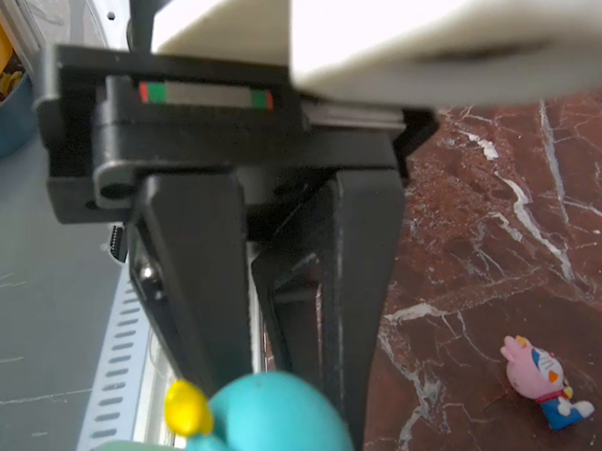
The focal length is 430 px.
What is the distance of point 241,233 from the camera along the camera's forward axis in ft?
0.299

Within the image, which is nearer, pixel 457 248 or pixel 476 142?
pixel 457 248

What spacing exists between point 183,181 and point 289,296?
0.066m

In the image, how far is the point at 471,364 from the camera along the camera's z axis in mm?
298

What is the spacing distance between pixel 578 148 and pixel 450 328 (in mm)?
240

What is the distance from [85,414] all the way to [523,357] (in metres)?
0.295

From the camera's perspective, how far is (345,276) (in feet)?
0.335

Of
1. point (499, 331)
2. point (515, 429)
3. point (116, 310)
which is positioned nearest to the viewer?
point (515, 429)

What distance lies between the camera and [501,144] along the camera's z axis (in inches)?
18.07

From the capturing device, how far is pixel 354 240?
0.339 feet

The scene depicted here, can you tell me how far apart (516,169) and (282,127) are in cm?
38.8

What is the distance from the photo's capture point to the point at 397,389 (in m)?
0.291

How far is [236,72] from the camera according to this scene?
98mm

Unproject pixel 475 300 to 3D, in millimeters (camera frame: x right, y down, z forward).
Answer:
(128, 53, 334)

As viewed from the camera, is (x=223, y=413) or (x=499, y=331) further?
(x=499, y=331)

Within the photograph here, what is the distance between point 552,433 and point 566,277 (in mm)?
118

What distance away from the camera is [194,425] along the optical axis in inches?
2.51

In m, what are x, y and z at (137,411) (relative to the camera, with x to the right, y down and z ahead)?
(-0.117, 0.124, 0.297)

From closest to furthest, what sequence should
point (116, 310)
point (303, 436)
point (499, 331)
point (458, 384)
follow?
1. point (303, 436)
2. point (458, 384)
3. point (499, 331)
4. point (116, 310)

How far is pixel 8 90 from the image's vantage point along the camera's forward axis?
0.598m

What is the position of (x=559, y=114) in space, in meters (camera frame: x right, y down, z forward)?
(0.267, -0.108, 0.480)

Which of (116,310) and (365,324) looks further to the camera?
(116,310)

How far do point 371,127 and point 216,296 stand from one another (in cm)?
5.9
